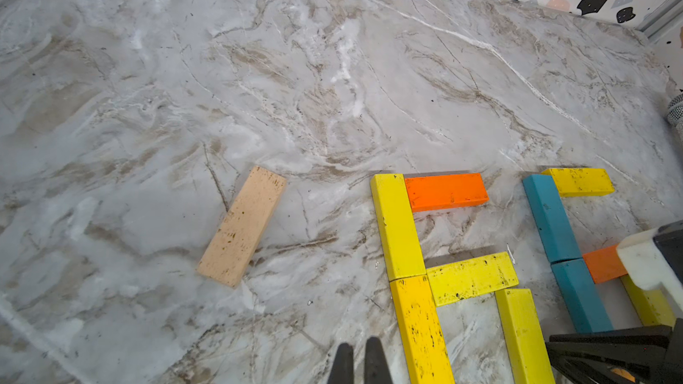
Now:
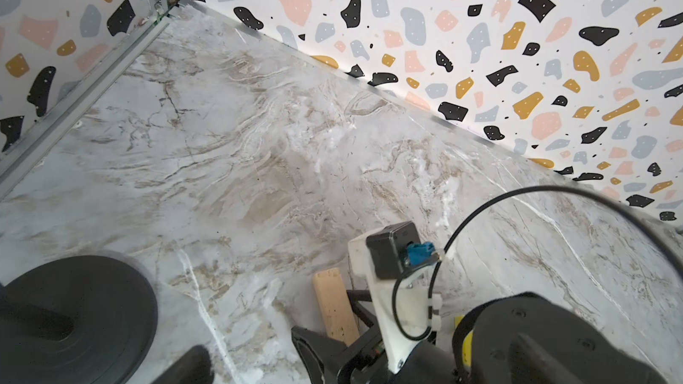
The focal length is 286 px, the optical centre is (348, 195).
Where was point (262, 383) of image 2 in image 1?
[84, 335]
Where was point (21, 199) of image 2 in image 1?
out of view
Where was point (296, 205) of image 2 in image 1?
[108, 97]
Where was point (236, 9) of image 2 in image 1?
out of view
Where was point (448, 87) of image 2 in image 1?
out of view
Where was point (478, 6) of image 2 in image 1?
out of view
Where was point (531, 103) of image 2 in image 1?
out of view
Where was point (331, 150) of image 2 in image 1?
[158, 15]
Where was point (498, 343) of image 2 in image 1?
moved
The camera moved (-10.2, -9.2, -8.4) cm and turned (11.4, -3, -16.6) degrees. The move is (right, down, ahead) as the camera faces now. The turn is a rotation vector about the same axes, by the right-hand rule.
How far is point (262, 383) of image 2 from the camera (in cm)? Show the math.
In image 1: (84, 335)
Lens distortion: small, but non-square pixels can throw off triangulation
Depth: about 25.8 cm
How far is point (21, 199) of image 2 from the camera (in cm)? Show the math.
In image 1: out of view, so can't triangulate
Depth: about 25.9 cm
